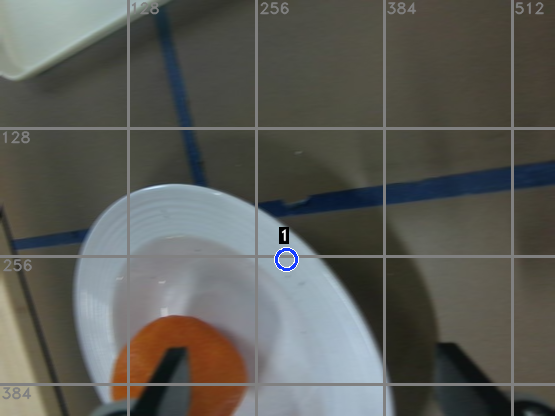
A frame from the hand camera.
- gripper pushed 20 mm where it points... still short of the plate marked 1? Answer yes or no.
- yes
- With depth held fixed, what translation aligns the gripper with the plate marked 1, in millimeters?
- Jog 8 mm to the left and 29 mm up.
